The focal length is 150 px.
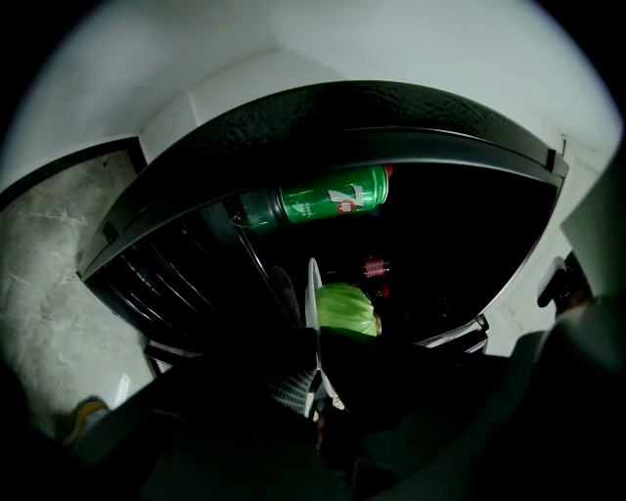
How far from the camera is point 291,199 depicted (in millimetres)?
132

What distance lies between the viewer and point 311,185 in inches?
5.02

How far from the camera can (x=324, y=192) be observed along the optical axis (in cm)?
12.9

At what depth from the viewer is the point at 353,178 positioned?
0.408 ft

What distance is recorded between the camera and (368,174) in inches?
4.83

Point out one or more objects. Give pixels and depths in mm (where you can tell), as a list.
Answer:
- cabbage (346, 307)
- plate (311, 288)
- green can (329, 195): 130 mm
